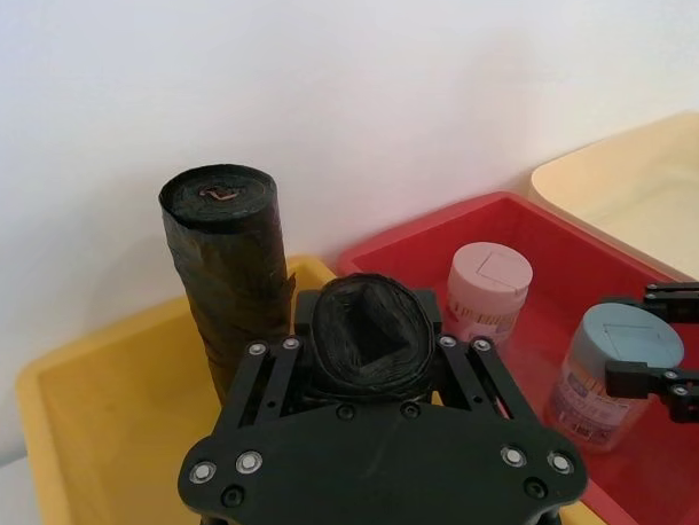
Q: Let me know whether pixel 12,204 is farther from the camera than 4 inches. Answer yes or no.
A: Yes.
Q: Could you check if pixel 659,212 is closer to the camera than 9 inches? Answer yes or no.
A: No.
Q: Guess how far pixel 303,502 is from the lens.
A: I'd estimate 3.8 inches.
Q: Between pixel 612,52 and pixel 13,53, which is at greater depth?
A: That's pixel 612,52.
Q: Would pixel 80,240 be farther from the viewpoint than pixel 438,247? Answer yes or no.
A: No.
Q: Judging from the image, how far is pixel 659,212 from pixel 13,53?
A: About 23.2 inches, straight-line.
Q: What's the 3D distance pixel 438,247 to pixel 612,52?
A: Estimated: 10.1 inches.
